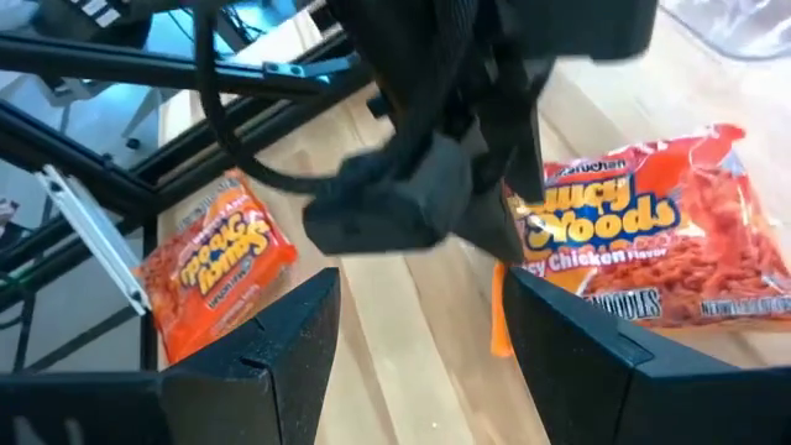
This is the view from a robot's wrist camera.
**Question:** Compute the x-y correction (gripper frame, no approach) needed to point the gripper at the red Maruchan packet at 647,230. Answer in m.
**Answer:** right: 0.119 meters, then down: 0.020 meters

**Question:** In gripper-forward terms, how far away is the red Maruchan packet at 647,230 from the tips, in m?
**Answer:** around 0.093 meters

